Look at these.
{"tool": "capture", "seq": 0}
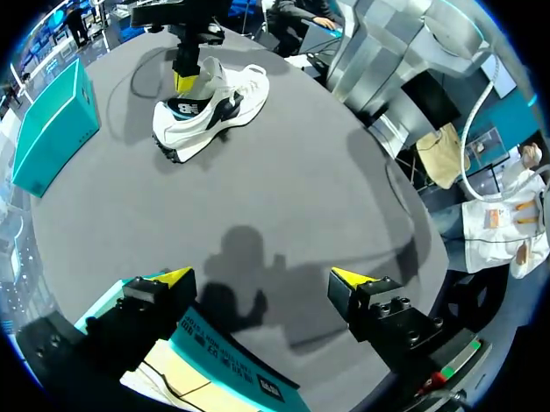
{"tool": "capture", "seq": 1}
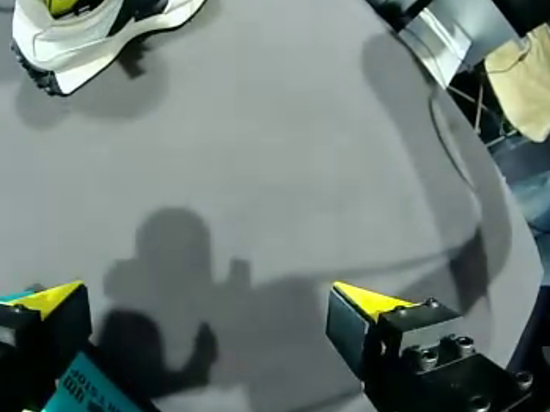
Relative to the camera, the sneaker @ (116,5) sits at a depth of twenty-four centimetres.
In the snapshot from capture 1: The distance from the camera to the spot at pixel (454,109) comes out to forty-nine centimetres.
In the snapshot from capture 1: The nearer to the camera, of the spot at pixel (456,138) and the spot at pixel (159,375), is the spot at pixel (159,375).
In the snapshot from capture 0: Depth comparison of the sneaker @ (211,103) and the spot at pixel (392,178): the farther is the spot at pixel (392,178).
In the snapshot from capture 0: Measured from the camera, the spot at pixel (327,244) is thirty-five centimetres away.
